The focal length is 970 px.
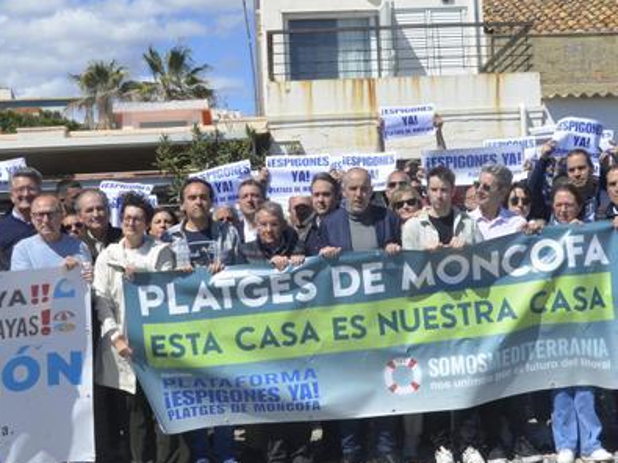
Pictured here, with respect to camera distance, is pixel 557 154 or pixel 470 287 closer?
pixel 470 287

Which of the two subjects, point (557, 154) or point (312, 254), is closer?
point (312, 254)

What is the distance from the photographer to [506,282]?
20.6ft

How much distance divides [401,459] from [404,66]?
1236 cm

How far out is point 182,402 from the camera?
6.19 meters

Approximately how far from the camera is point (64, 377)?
20.4 ft

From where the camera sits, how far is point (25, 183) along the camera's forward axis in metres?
7.12

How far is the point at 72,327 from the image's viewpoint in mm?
6232

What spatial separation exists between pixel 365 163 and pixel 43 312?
4.34 meters

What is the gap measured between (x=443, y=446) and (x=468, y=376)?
0.48 metres

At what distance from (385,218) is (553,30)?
15.4 m

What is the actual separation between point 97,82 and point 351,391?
1673 inches

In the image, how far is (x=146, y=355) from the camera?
6.19 metres

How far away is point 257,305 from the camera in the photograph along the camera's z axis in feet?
20.4

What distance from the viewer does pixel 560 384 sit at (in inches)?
245

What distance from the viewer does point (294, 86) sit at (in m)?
14.7

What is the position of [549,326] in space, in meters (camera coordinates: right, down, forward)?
(1.58, 0.62, 6.28)

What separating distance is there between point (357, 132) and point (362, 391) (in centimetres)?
891

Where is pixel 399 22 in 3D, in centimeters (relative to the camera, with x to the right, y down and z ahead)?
(170, -391, 1793)

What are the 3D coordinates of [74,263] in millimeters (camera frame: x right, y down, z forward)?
(-1476, 200, 6178)
